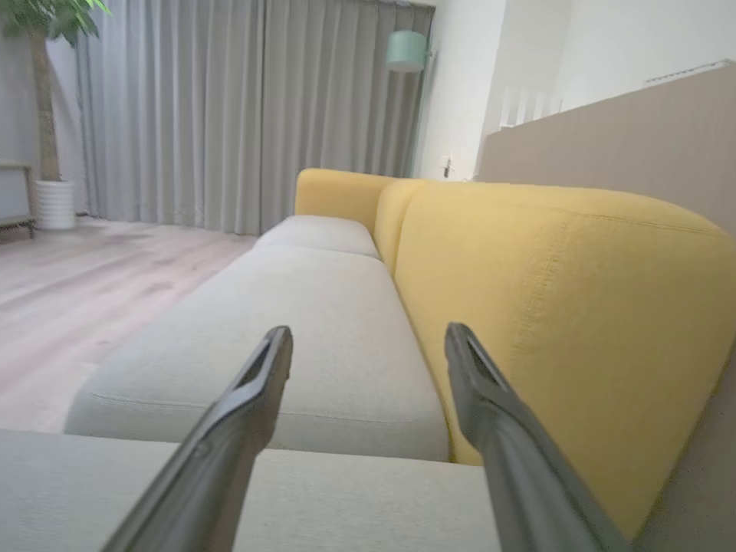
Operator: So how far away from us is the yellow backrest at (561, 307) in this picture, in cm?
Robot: Approximately 44.3 centimetres.
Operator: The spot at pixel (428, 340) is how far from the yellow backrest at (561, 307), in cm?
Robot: About 38.2 centimetres.
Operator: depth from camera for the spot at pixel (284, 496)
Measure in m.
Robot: Roughly 0.323 metres from the viewpoint.
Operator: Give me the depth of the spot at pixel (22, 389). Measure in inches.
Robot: 38.2 inches from the camera.
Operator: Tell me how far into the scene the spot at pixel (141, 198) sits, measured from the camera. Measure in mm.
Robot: It's about 3443 millimetres away.
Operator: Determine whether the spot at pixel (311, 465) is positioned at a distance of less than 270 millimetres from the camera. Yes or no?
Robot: no
